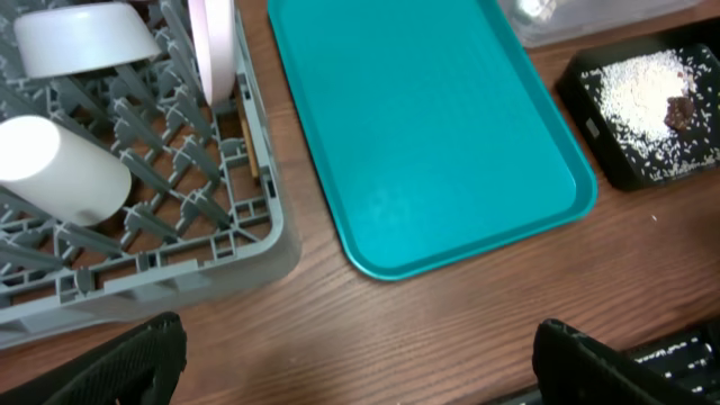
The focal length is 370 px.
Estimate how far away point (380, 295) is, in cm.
37.0
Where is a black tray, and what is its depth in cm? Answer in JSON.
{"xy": [631, 170], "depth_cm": 39.9}
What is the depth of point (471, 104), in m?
0.45
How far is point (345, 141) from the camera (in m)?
0.42
